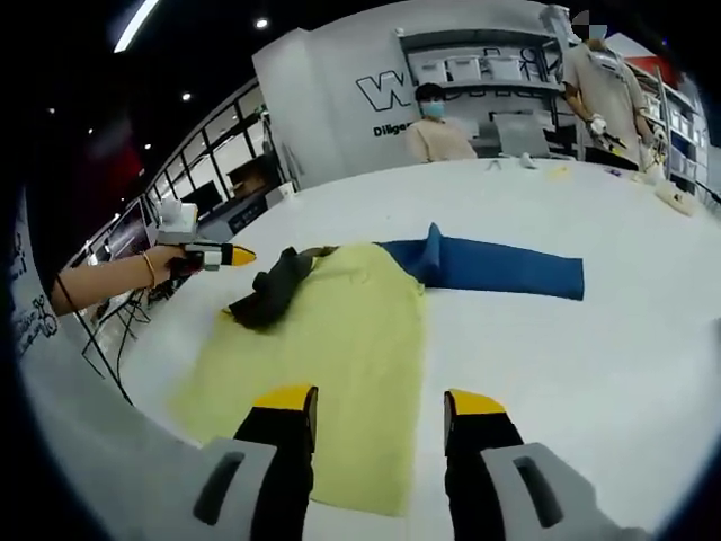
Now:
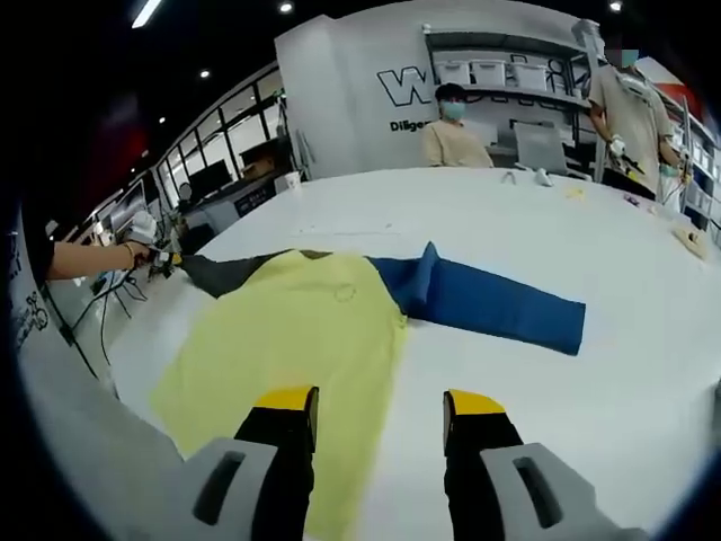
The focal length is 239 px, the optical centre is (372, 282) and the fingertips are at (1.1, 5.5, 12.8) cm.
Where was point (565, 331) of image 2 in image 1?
[568, 282]
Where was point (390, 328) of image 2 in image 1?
[410, 297]
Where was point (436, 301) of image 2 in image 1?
[448, 270]
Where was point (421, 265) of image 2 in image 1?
[429, 242]
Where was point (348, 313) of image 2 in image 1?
[366, 293]
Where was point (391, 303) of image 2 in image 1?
[407, 277]
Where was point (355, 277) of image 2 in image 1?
[367, 262]
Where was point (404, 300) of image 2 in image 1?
[419, 272]
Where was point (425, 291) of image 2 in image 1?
[437, 262]
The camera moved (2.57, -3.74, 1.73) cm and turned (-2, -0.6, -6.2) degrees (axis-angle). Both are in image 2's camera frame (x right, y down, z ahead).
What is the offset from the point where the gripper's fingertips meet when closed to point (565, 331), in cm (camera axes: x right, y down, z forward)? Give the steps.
Match in image 1: (568, 282)
Lens distortion: too large to triangulate
Depth by eye: about 20.5 cm
Right of the camera: about 22.3 cm
Down from the camera: about 5.6 cm
From the fingertips = (right, down, depth) - fingertips = (22.3, 5.6, 20.5) - (1.1, 5.5, 12.8) = (21.2, 0.1, 7.7) cm
Would closing now pinch that exact spot? no
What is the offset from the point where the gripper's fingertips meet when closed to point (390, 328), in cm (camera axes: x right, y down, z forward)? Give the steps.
Match in image 1: (410, 297)
Lens distortion: small
Without the rotation = (410, 297) rotated by (2, 0.6, 6.2) degrees = (411, 293)
Parallax in y = 293 - 328 = -35 px
Pixels from centre = 293 - 282 = 11 px
Depth = (focal length * move down - pixels from centre * move ahead) / parallax = (239 * (-3.74) - 11 * 1.73) / (-35) = (-893.86 - 19.03) / (-35) = -912.89 / (-35) = 26.1 cm
Right of the camera = (x - centre x) * depth / focal length = (390 - 372) * 26.1 / 239 = 2.0 cm
Down from the camera = (y - centre y) * depth / focal length = (328 - 282) * 26.1 / 239 = 5.0 cm
From the fingertips = (right, down, depth) - fingertips = (2.0, 5.0, 26.1) - (1.1, 5.5, 12.8) = (0.9, -0.5, 13.3) cm
Would closing now pinch that exact spot? no
